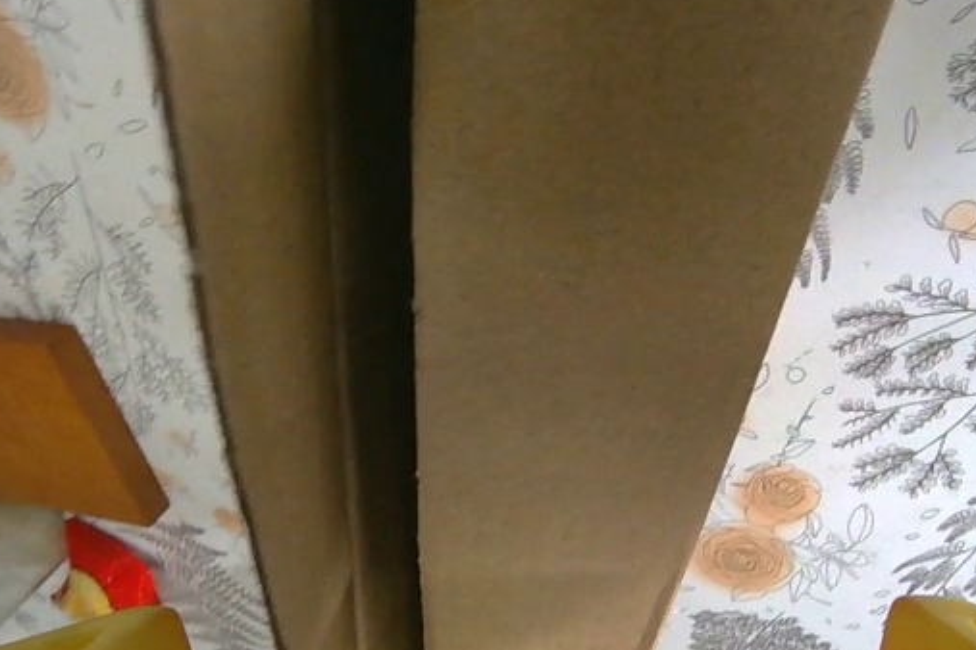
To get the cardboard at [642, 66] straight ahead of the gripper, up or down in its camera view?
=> up
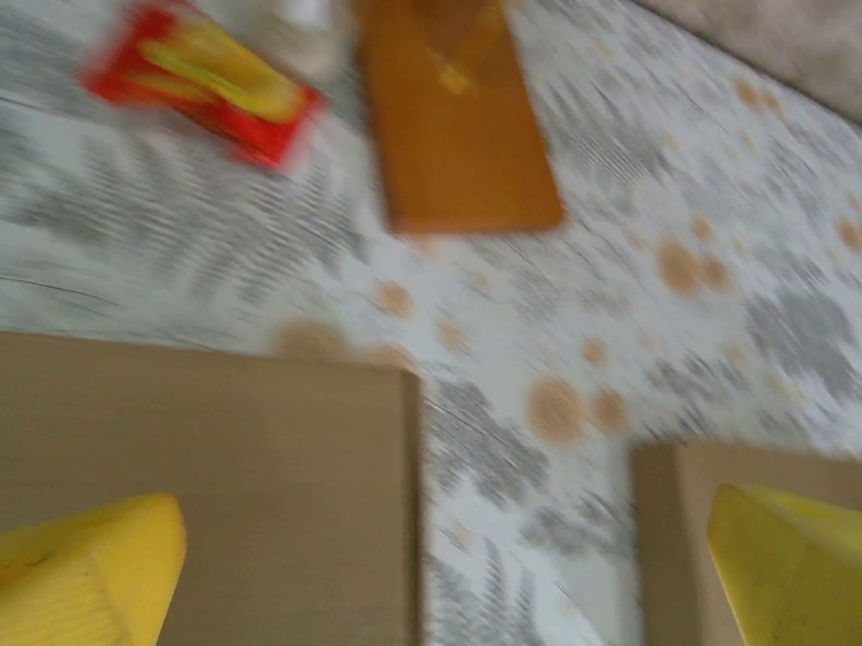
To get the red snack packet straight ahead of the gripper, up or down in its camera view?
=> up
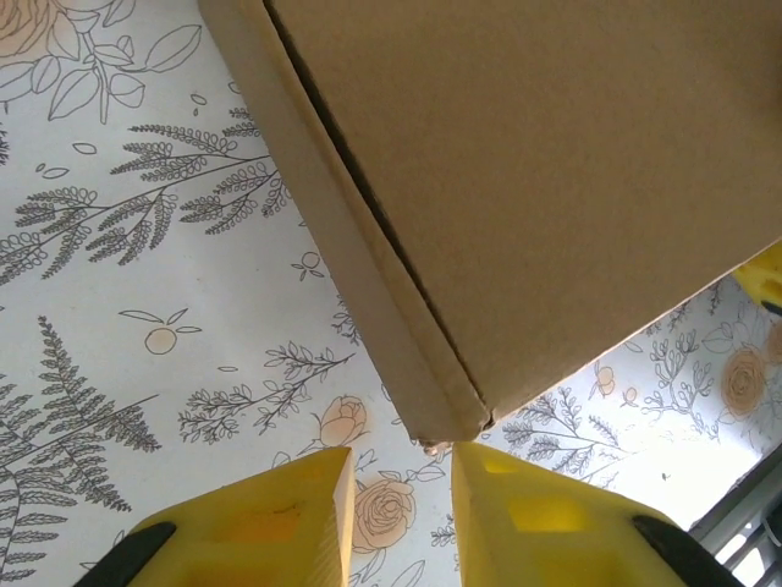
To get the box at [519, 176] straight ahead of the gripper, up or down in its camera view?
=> up
